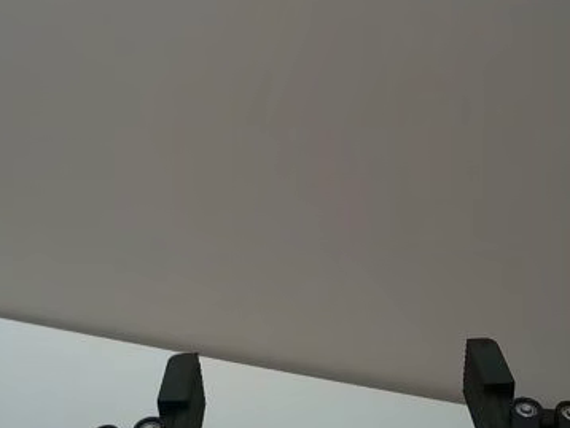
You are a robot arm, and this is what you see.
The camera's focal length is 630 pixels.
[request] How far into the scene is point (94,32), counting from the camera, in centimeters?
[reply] 45.1
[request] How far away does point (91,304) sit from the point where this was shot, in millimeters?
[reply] 559
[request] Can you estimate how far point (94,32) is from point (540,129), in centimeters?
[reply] 31.3
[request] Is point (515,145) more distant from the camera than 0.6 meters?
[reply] nope
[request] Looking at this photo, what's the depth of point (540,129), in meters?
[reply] 0.386
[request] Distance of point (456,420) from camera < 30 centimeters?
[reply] nope
